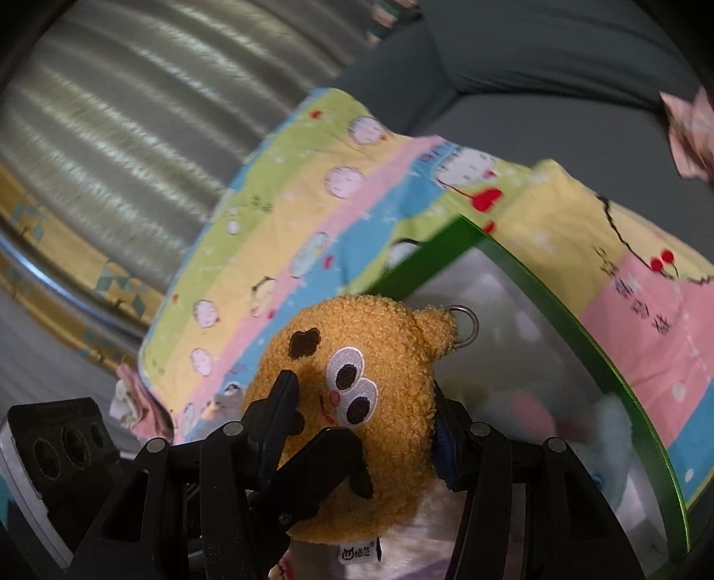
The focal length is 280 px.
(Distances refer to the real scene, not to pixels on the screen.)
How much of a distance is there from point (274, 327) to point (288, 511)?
415 mm

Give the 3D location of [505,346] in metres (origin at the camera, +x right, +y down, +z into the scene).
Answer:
(0.111, 0.031, 0.180)

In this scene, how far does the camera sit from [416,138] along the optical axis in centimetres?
46.0

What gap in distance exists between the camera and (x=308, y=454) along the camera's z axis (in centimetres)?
8.2

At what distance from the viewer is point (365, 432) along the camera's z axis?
0.095 m

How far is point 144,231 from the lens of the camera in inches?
31.63

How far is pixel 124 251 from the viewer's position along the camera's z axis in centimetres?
79.4

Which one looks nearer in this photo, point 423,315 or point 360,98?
point 423,315

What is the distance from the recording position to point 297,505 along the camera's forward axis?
0.069 meters

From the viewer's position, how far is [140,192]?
2.399 ft

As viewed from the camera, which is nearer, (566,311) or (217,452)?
(217,452)

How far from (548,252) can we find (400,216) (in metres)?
0.198

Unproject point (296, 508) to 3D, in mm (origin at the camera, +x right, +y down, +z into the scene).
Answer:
(-19, 65, 69)

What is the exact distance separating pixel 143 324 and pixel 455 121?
134.9cm

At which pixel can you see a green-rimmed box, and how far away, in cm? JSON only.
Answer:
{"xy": [536, 285], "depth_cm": 12.2}

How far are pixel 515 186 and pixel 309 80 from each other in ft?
3.165

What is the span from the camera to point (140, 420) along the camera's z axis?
661 millimetres

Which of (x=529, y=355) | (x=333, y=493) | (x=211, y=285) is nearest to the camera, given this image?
(x=333, y=493)
